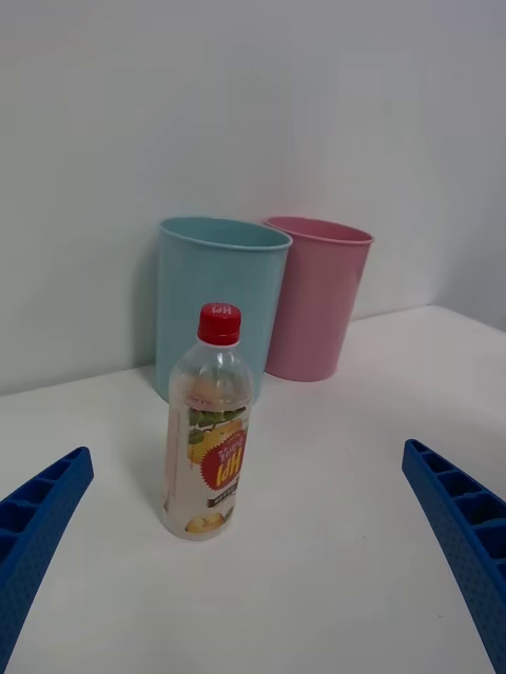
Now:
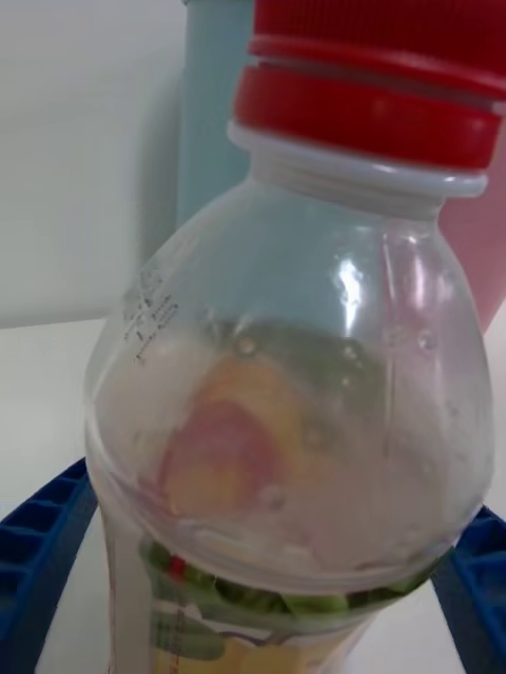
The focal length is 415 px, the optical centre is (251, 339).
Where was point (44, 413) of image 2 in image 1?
[98, 423]
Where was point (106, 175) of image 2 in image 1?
[115, 293]
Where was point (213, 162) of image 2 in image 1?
[178, 295]
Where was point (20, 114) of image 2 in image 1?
[73, 271]
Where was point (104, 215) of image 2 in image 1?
[113, 314]
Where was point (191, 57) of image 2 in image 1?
[164, 251]
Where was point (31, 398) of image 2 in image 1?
[88, 417]
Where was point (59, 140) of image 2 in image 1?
[91, 280]
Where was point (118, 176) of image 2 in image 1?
[121, 293]
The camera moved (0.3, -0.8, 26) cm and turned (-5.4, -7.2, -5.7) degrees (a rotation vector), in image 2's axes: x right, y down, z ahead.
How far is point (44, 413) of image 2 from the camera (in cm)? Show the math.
In image 1: (98, 423)
Lens distortion: small
With the camera's turn undone = (98, 423) rotated by (5.4, 7.2, 5.7) degrees = (151, 368)
Shift in x = 151 − 44 = 107 px
Pixels from centre = 151 − 251 = -100 px
Depth = (focal length × move right − pixels from centre × move ahead) ÷ shift = (415 × 0.3 − (-100) × 26) ÷ 107 = (124.5 − (-2600)) ÷ 107 = 2724.5 ÷ 107 = 25.5 cm
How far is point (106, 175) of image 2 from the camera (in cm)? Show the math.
In image 1: (115, 293)
Lens distortion: small
With the camera's turn undone = (115, 293) rotated by (5.4, 7.2, 5.7) degrees = (176, 244)
Shift in x = 176 − 106 = 70 px
Pixels from centre = 176 − 251 = -75 px
Depth = (focal length × move right − pixels from centre × move ahead) ÷ shift = (415 × 0.3 − (-75) × 26) ÷ 70 = (124.5 − (-1950)) ÷ 70 = 2074.5 ÷ 70 = 29.6 cm
